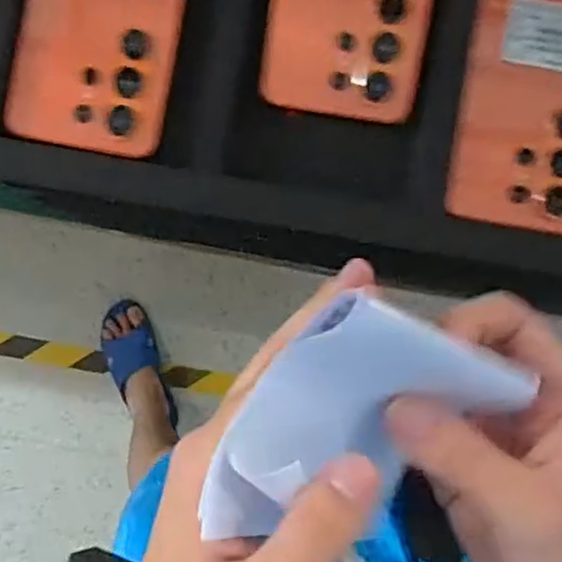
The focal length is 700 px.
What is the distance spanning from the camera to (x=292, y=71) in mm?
367

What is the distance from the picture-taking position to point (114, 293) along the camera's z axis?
4.667 ft

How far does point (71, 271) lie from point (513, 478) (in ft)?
4.087

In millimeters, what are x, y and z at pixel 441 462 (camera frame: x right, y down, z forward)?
(56, 64, 268)

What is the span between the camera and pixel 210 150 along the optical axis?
363 millimetres

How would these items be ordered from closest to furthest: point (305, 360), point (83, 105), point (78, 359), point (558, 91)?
point (305, 360) < point (83, 105) < point (558, 91) < point (78, 359)

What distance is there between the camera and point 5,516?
52.88 inches

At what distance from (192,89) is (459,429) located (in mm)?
211

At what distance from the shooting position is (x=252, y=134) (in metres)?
0.368

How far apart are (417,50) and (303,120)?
0.225 ft

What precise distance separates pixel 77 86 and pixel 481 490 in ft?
0.857

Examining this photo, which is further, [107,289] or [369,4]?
[107,289]

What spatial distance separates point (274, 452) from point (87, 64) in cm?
22.3

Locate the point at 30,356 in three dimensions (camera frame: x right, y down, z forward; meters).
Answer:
(-0.492, 0.148, 1.342)

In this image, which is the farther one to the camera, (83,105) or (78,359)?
(78,359)

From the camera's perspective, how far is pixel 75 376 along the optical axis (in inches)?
54.01

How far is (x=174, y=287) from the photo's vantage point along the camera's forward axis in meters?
1.420

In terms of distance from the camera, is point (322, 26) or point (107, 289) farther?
point (107, 289)

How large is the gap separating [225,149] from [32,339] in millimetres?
1094

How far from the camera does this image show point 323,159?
381 mm

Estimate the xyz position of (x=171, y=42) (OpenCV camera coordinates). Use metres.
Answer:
(-0.057, -0.125, 0.357)

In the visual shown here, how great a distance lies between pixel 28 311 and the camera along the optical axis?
4.548 ft

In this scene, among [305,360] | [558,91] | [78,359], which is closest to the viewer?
[305,360]
